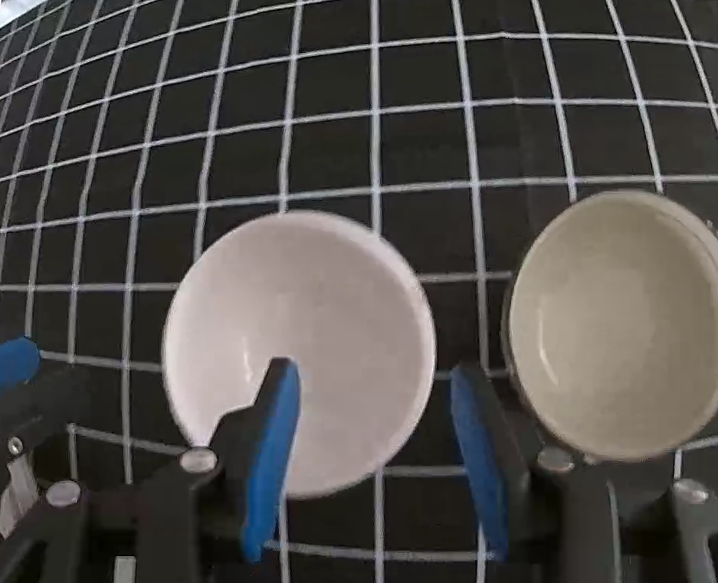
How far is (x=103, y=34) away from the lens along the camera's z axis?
311mm

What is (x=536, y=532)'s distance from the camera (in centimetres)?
6.6

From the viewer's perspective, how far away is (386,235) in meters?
0.236

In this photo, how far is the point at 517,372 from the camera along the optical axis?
160mm

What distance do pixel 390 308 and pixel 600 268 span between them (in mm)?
84

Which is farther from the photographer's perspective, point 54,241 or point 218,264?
point 54,241

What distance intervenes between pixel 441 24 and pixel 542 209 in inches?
5.10

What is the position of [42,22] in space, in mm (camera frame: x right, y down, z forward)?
(-331, -265, 342)

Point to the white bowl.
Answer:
(301, 344)

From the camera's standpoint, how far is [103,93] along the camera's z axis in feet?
0.977

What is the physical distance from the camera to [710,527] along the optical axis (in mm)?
54

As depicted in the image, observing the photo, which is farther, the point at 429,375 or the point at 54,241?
the point at 54,241

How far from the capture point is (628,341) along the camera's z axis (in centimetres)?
16.3

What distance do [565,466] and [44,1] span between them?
0.575 metres

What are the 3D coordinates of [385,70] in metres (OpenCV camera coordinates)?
(0.014, -0.127, 0.250)

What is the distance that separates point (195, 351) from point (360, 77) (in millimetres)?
175

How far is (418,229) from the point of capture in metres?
0.234

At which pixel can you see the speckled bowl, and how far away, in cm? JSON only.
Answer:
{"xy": [627, 321], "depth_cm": 16.4}

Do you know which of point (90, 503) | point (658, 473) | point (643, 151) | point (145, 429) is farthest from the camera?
point (145, 429)
